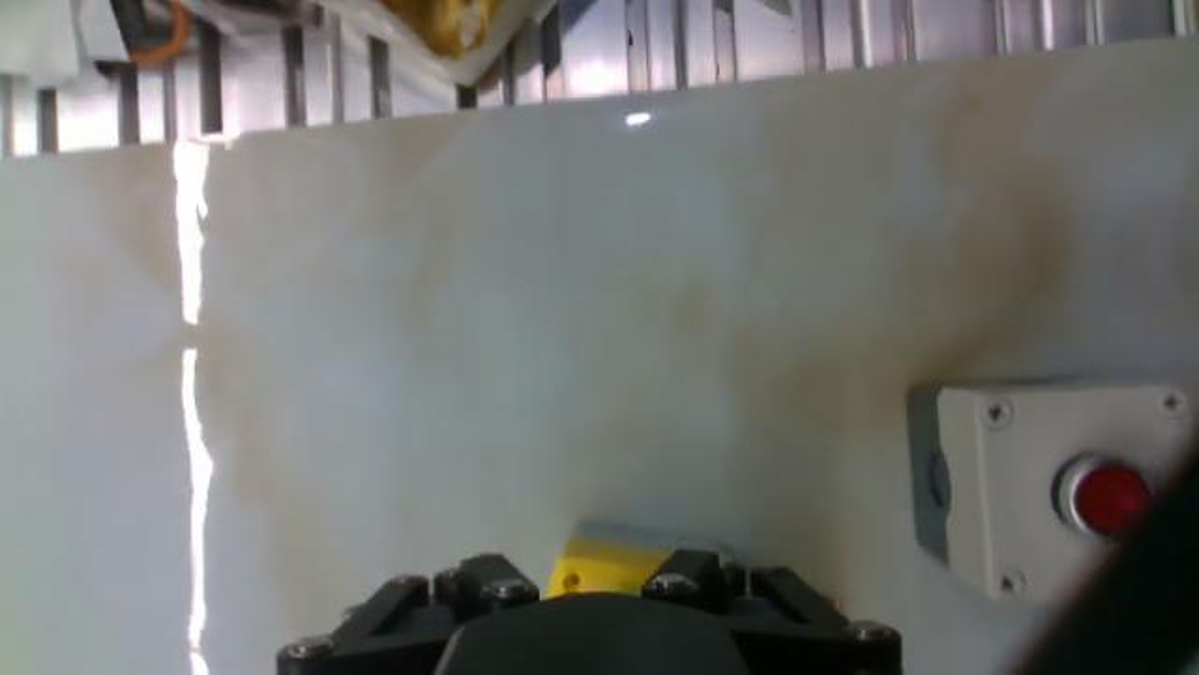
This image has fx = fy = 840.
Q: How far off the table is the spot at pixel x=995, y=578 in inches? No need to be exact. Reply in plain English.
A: Its height is 3 inches.
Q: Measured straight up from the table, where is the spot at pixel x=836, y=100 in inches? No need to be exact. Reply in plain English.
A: It's 0 inches up.
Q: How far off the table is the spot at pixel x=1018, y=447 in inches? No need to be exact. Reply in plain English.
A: Its height is 3 inches.
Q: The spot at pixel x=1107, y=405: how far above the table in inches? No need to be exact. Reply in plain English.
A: It's 3 inches up.
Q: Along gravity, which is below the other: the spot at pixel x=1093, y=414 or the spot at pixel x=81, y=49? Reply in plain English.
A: It's the spot at pixel x=81, y=49.
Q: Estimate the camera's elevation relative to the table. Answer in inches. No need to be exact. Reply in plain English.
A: It's 15 inches up.
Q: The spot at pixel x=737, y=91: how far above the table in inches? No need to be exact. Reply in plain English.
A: Its height is 0 inches.
